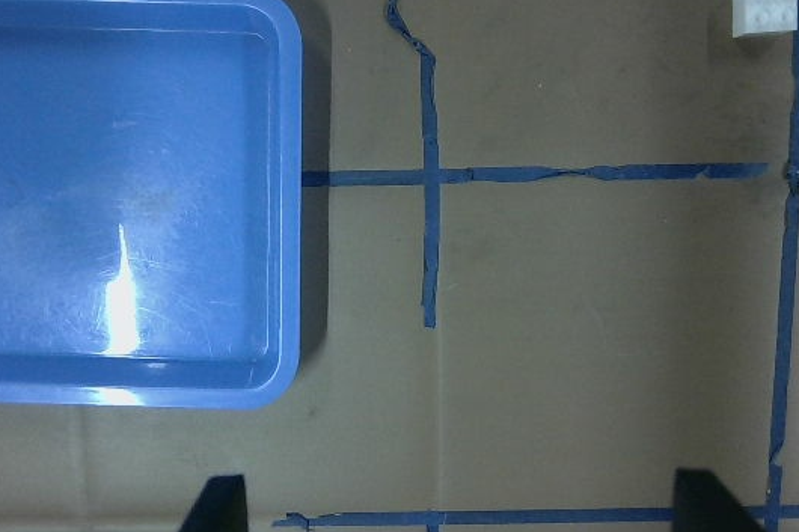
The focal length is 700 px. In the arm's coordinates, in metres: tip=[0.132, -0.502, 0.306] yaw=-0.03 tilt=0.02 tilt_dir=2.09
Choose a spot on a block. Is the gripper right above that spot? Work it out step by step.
Block: pixel (765, 2)
Where the gripper would land: (429, 288)
Error right in the picture ≈ 0.208 m
Error up in the picture ≈ 0.176 m
Picture right, in the arm's axes = (cos(yaw), sin(yaw)) = (cos(-0.03), sin(-0.03)) = (1.000, -0.030)
Picture up, in the arm's axes = (-sin(yaw), cos(yaw)) = (0.030, 1.000)
Move = error right · picture right + error up · picture up = 0.208 · (1.000, -0.030) + 0.176 · (0.030, 1.000) = (0.213, 0.170) m
Target = tip + move = (0.132, -0.502) + (0.213, 0.170) = (0.345, -0.332) m
Distance to move = √(0.213² + 0.170²) = 0.273 m
Lined up (within 0.02 m)? 0.273 ≥ 0.02, so no
